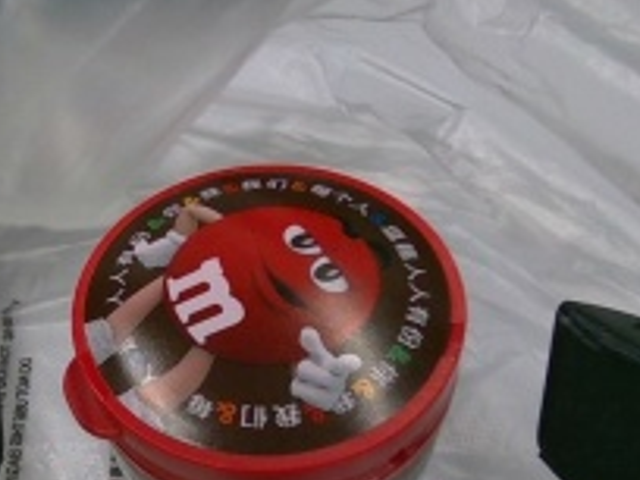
Input: Find the tub. Give the pixel, then the depth in centimetres.
Output: (271, 387), 9.6 cm
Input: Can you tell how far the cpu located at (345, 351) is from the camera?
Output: can't see any cpu
